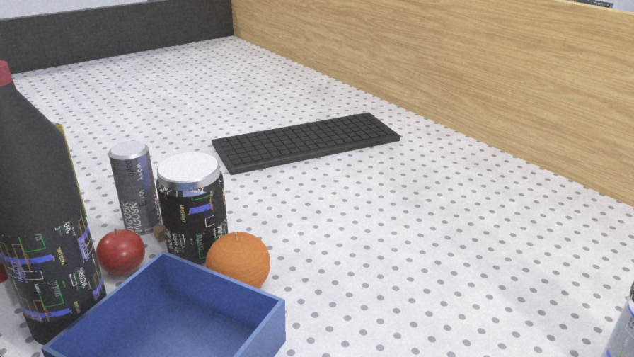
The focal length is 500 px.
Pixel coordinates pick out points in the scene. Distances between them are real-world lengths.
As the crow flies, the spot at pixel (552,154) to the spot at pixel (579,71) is 6.2 inches.
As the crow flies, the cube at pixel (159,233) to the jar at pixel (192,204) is 4.8 inches.
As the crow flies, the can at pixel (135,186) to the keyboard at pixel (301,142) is 14.4 inches.
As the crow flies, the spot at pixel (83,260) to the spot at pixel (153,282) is 3.6 inches.
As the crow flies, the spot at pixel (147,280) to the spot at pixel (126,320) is 2.0 inches.
